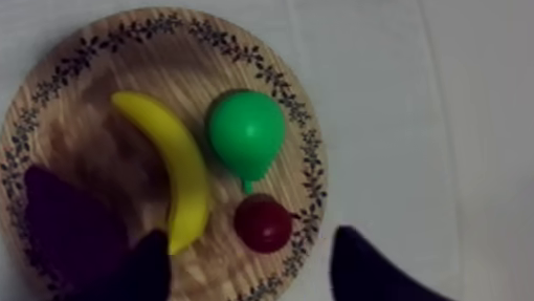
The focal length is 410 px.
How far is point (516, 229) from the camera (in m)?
0.44
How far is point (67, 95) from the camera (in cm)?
30.5
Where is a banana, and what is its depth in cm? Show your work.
Position in the image: (178, 174)
Edges: (144, 94), (198, 238)
Size in the image = sqrt((198 - 144)^2 + (238 - 94)^2) = 154 px
Physical size ≈ 12.8 cm
Depth = focal length * physical size / size in the image = 410 * 12.8 / 154 = 34.1 cm
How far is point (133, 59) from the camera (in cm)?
33.0
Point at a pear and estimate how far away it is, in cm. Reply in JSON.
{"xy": [245, 131], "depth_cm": 32.4}
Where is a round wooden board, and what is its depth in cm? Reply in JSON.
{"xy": [19, 127], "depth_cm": 28.6}
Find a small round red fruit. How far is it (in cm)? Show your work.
Position in the image: (263, 223)
Edges: (240, 205), (286, 244)
Size in the image = sqrt((286 - 240)^2 + (244 - 205)^2) = 60 px
Physical size ≈ 5.3 cm
Depth = focal length * physical size / size in the image = 410 * 5.3 / 60 = 36.2 cm
